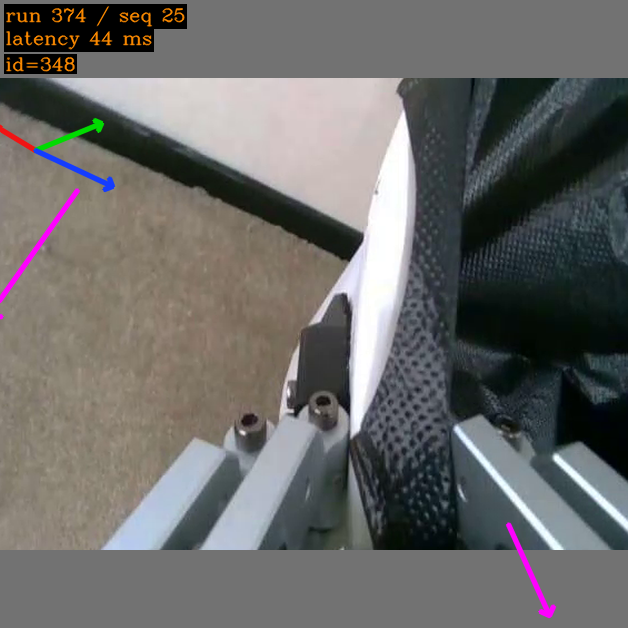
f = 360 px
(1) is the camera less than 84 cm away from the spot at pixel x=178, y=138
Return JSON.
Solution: {"result": true}
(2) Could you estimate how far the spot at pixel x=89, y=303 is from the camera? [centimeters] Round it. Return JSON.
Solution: {"result_cm": 43}
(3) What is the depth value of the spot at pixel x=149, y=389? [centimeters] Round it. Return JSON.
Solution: {"result_cm": 42}
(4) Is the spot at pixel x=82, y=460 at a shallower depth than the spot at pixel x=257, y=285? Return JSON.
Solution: {"result": true}
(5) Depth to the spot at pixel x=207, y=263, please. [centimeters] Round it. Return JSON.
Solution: {"result_cm": 50}
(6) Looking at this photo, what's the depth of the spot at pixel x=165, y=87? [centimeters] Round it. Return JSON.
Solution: {"result_cm": 44}
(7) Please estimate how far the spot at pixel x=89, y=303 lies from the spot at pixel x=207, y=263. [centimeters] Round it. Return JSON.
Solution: {"result_cm": 15}
